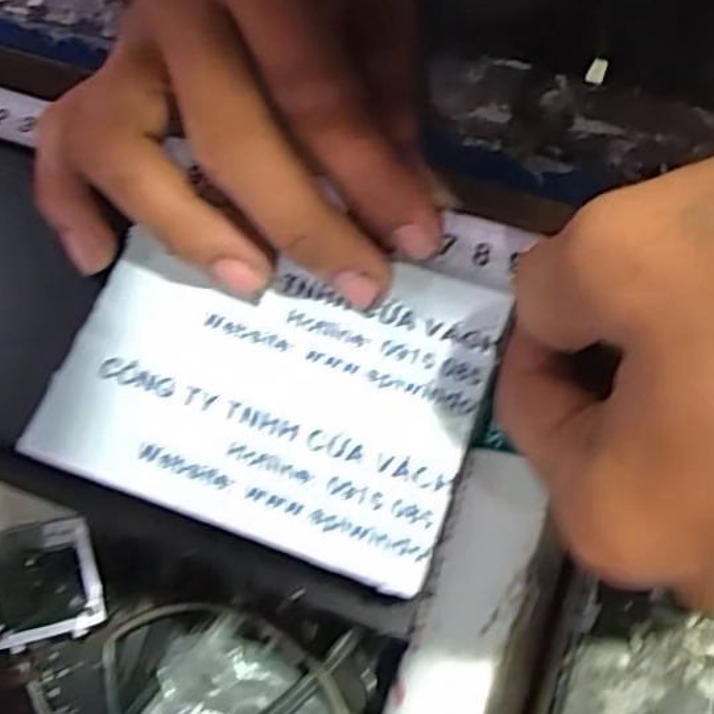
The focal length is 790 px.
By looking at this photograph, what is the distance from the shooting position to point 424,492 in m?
0.20

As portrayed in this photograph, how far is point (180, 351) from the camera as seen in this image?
220 mm

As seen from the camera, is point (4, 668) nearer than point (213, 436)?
No

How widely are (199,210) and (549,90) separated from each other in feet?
0.54

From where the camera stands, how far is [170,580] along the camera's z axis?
0.33 m

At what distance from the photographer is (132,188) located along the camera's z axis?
204 millimetres

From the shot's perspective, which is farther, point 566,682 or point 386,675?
point 386,675

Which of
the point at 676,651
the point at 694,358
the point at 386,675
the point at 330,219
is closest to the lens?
the point at 694,358

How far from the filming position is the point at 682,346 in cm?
12.6

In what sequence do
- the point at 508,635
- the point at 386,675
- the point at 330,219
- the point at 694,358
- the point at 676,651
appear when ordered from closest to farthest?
the point at 694,358 < the point at 330,219 < the point at 676,651 < the point at 508,635 < the point at 386,675

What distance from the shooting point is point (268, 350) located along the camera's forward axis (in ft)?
0.71

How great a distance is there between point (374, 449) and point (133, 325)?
0.08 meters

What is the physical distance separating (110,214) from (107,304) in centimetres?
2.6

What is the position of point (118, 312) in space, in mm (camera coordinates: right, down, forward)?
(-68, -13, 226)

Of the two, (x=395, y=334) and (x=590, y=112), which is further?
(x=590, y=112)

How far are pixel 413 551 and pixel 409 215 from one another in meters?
0.09

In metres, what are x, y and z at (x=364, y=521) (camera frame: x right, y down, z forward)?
(0.002, 0.041, 0.199)

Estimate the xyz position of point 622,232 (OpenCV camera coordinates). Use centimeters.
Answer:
(4.6, -2.2, 13.6)

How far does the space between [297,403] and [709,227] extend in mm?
118

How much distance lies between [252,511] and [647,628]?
0.401 feet

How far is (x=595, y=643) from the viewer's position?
0.23 meters

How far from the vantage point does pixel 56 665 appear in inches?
13.51

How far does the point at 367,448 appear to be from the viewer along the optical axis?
206mm
